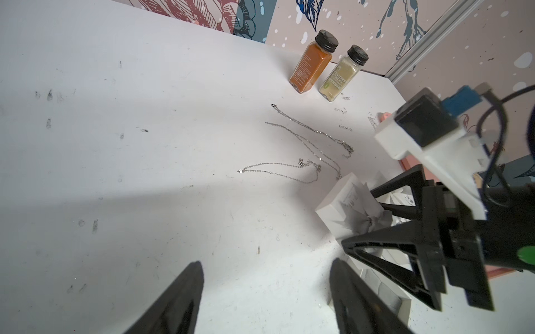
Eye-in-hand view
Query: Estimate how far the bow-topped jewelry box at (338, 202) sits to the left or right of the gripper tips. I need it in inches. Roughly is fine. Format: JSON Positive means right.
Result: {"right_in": 3}
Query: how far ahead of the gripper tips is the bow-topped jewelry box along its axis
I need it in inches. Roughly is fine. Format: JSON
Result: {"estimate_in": 4}
